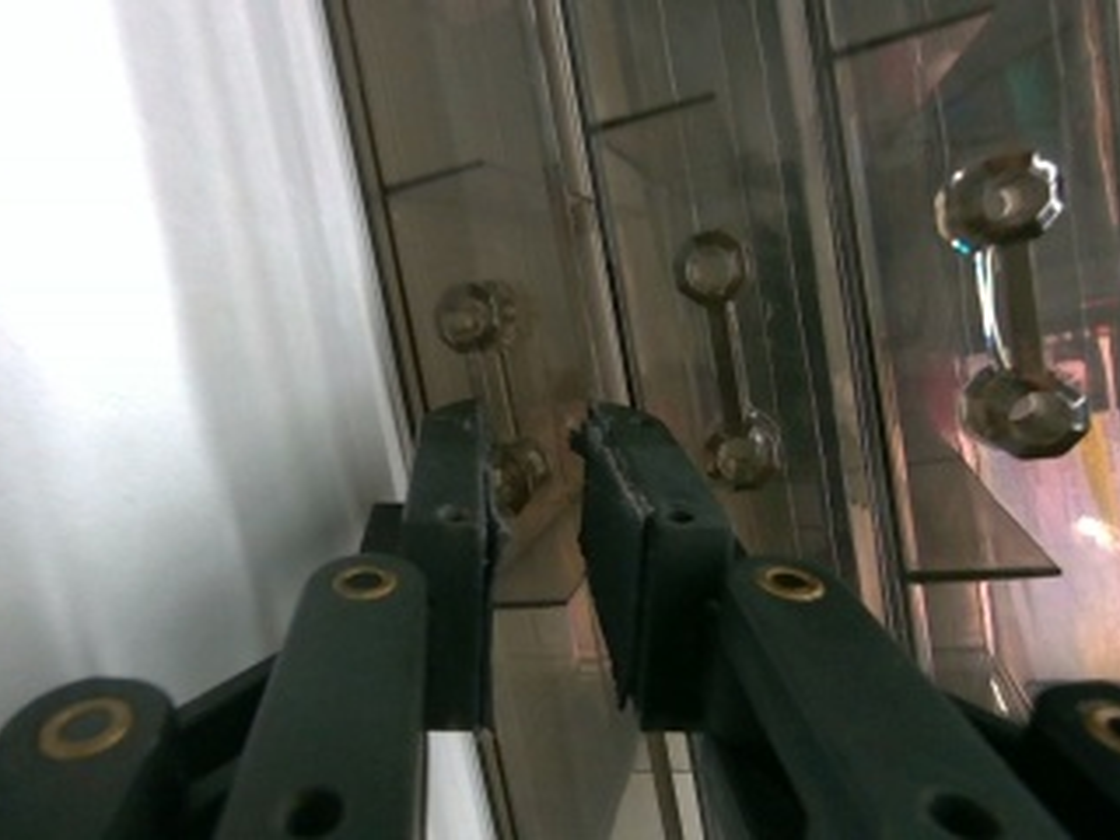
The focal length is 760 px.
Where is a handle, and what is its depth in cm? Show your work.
Location: (999, 201)
Edges: (994, 157), (1028, 456)
Apparent size = sqrt((1028 - 994)**2 + (456 - 157)**2) = 301 px
Real size ~ 3.5 cm
Depth = focal length * real size / apparent size = 760 * 3.5 / 301 = 8.8 cm
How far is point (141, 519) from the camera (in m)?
0.077
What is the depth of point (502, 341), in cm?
11.6
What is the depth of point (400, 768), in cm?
4.5
